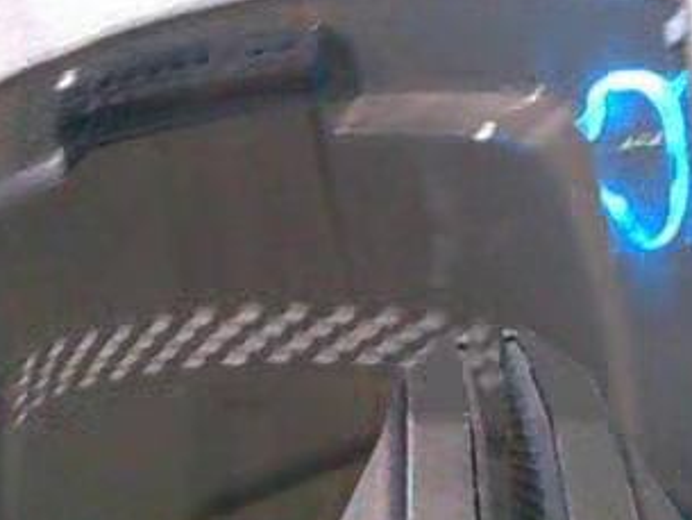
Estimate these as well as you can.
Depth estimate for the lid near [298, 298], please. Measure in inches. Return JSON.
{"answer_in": 16.6}

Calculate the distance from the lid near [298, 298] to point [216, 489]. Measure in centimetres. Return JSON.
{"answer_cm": 11.4}

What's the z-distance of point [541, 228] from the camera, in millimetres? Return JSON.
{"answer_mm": 364}

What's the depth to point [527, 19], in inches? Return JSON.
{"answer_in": 14.3}

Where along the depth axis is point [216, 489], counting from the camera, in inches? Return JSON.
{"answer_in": 18.2}

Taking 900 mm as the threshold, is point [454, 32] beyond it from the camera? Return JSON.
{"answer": false}

